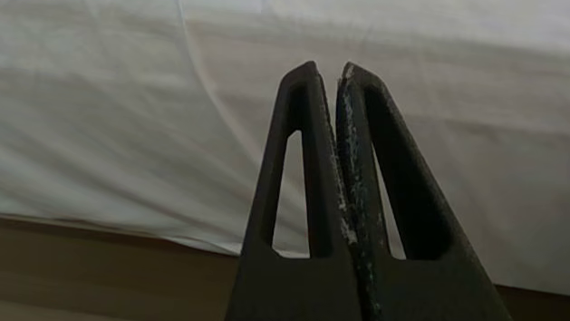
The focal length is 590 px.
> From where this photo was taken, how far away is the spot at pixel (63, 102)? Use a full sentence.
The distance between the camera and the spot at pixel (63, 102) comes out to 0.47 m.
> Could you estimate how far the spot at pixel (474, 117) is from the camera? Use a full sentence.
The depth at the spot at pixel (474, 117) is 0.41 m.
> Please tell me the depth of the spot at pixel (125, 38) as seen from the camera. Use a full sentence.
The camera sees the spot at pixel (125, 38) at a depth of 0.44 m.
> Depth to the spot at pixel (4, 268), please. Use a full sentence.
In camera coordinates, the spot at pixel (4, 268) has a depth of 0.81 m.
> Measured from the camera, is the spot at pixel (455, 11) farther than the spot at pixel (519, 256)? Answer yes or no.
No
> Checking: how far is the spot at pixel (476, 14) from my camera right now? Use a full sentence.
The spot at pixel (476, 14) has a depth from the camera of 0.39 m.
